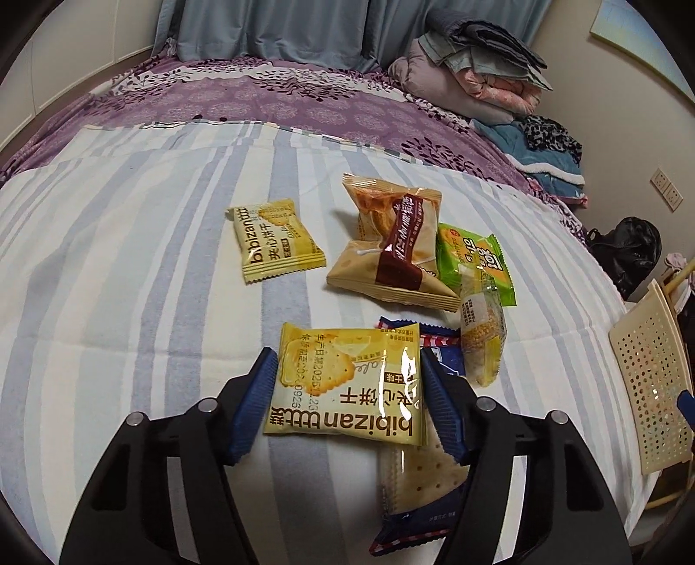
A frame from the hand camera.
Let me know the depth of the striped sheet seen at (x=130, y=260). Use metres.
Approximately 0.135 metres.

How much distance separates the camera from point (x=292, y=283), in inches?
Approximately 6.3 inches.

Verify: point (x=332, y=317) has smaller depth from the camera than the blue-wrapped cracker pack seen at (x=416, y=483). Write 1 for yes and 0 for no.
0

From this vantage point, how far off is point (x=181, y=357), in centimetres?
Approximately 11.2 centimetres.

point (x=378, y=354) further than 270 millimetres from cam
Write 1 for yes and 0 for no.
0

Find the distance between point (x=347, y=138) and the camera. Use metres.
Approximately 0.480 metres.

